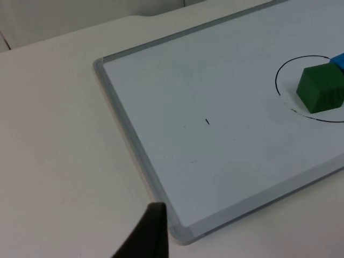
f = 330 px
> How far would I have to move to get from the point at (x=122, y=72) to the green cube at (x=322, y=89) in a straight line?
The vector from the point at (x=122, y=72) to the green cube at (x=322, y=89) has a length of 33.7 centimetres.
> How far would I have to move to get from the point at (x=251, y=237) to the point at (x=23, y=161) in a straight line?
The vector from the point at (x=251, y=237) to the point at (x=23, y=161) has a length of 34.1 centimetres.
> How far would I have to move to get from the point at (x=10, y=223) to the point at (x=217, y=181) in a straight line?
The vector from the point at (x=10, y=223) to the point at (x=217, y=181) has a length of 27.4 centimetres.
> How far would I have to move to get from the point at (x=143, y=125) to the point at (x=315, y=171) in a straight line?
The vector from the point at (x=143, y=125) to the point at (x=315, y=171) has a length of 25.7 centimetres.
